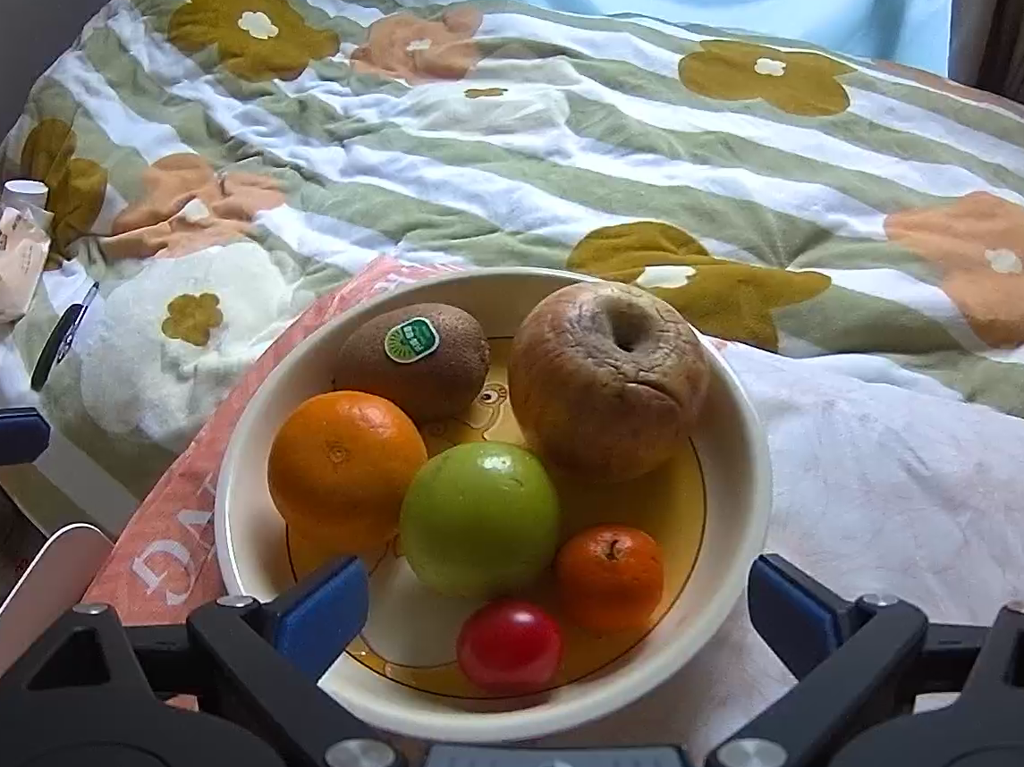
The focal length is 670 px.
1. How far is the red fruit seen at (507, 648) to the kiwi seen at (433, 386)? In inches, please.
4.4 inches
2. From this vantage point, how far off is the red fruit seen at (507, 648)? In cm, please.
18.9 centimeters
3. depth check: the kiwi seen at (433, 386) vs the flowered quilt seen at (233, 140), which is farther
the flowered quilt
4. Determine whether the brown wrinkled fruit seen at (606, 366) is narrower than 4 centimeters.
no
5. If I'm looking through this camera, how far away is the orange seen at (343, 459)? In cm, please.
21.3 centimeters
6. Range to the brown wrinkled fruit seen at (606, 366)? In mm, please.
214 millimeters
